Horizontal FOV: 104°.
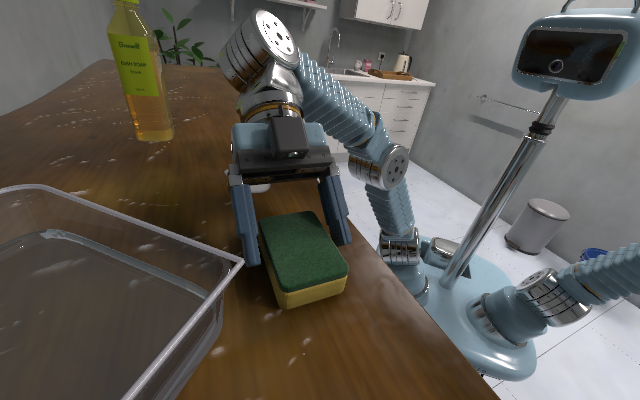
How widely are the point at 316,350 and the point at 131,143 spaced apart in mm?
471

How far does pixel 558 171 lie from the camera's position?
188.2 centimetres

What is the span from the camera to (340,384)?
17.7 centimetres

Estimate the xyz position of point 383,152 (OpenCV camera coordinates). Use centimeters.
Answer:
(12.0, -9.0, 47.7)

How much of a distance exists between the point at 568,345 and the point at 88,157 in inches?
82.24

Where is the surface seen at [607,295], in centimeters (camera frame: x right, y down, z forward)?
(63.3, 21.0, 55.4)

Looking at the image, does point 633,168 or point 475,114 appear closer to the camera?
point 633,168

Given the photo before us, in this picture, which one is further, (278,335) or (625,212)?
(625,212)

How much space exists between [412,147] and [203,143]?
3.061 meters

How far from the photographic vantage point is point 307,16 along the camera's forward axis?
2.350 metres

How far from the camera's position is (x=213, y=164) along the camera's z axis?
0.420m

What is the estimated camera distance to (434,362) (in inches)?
7.78

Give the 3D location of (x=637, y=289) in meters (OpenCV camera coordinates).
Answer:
(0.648, 0.183, 0.513)

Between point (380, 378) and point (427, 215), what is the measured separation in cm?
220.7

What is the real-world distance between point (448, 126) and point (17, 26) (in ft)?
9.716

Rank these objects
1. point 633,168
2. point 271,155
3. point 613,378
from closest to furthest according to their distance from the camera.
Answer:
point 271,155
point 613,378
point 633,168

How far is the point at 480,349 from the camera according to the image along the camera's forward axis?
707 millimetres

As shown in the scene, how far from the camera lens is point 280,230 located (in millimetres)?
256

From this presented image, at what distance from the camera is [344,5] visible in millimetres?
2416

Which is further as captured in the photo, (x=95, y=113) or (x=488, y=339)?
(x=488, y=339)

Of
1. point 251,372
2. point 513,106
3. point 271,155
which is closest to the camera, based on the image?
point 251,372

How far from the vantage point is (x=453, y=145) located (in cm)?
264.0

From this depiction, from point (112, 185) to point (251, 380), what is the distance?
31.9 centimetres
